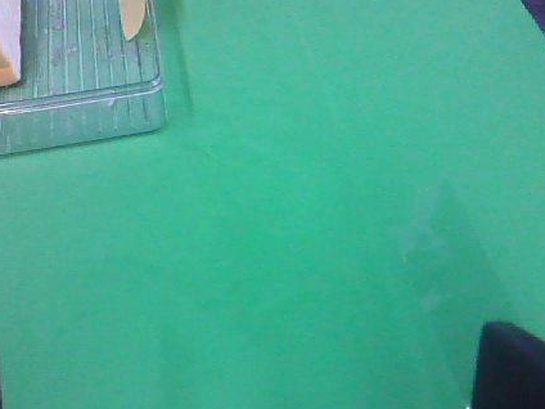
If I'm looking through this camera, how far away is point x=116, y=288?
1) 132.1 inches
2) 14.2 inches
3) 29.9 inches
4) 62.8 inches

2

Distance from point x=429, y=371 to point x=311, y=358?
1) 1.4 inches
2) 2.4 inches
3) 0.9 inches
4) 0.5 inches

2

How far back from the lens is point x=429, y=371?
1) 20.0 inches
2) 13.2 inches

2

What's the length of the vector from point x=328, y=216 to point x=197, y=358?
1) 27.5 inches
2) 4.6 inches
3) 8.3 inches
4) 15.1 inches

2

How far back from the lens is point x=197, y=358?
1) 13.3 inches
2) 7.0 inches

1

